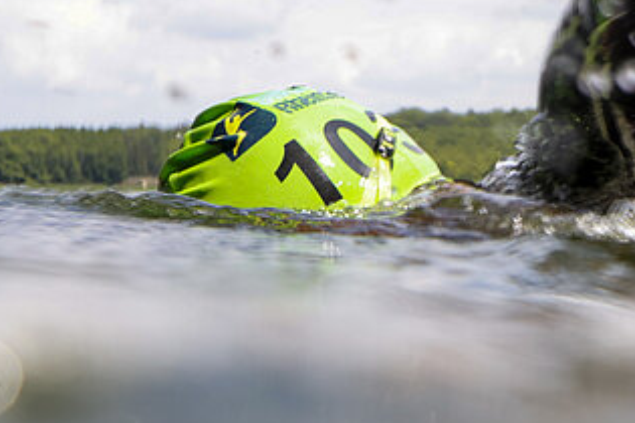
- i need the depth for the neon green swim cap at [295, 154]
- About 108.8 centimetres from the camera.
